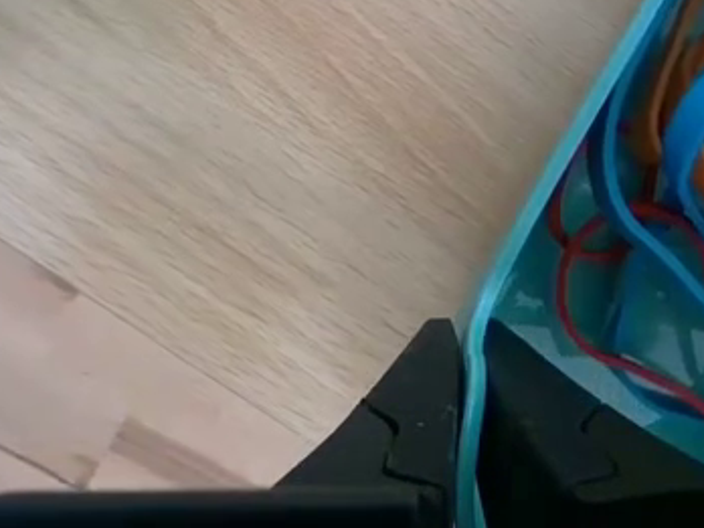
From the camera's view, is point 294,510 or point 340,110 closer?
point 294,510

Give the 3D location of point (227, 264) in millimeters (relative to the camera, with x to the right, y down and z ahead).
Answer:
(-53, 0, 290)

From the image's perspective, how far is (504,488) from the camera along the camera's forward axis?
0.266 ft

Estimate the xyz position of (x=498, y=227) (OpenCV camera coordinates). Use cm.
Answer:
(6.4, -1.6, 28.2)

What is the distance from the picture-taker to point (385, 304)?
0.950 ft

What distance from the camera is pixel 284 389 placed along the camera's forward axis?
29.8 centimetres

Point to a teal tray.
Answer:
(577, 229)

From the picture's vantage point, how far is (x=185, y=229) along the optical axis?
0.946ft

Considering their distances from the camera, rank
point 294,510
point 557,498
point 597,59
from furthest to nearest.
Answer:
point 597,59
point 557,498
point 294,510

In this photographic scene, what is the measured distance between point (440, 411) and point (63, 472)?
283 mm

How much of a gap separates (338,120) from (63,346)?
15.5cm

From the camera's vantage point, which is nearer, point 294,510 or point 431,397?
point 294,510

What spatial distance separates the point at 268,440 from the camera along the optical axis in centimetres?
30.2

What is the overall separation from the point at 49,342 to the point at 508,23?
0.785 feet

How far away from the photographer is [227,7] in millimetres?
273

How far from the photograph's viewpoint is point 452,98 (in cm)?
27.4

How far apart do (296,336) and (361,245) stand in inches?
1.94

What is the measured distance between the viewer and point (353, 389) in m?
0.30
